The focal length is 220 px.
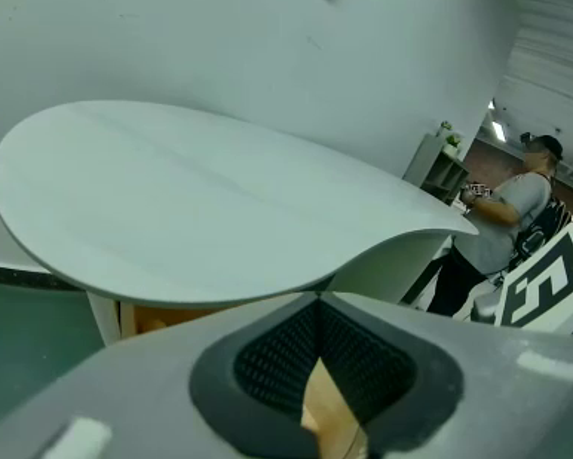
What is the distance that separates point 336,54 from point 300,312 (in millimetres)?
817

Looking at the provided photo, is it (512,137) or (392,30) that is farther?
(512,137)

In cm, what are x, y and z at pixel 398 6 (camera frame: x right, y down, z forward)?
(42.1, -84.9, 52.6)

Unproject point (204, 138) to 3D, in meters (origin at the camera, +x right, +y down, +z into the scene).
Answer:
(-0.154, -0.159, 0.376)

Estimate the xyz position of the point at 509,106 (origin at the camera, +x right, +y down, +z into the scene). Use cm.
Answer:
(381.8, -193.3, 231.1)

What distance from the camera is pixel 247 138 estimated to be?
48.1cm

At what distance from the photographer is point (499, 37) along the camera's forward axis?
83.9 cm

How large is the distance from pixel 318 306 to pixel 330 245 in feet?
0.469

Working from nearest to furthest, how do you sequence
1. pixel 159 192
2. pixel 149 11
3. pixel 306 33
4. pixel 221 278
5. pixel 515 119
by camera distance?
pixel 221 278
pixel 159 192
pixel 149 11
pixel 306 33
pixel 515 119

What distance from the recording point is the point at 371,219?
1.169 feet

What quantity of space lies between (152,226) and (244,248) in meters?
0.077

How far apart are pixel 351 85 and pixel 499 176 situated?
5.520 meters

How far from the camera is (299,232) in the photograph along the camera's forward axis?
247 millimetres

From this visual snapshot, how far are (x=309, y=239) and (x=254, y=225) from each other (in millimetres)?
61

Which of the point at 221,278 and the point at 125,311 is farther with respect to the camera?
the point at 125,311

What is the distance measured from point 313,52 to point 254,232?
0.672 m

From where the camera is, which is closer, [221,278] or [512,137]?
[221,278]

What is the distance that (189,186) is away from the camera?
23.7cm

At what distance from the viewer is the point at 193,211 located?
0.208 meters

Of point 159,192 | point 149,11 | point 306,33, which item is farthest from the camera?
point 306,33

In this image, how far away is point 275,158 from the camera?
17.35 inches

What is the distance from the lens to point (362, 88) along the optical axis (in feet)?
2.400

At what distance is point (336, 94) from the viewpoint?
0.705m
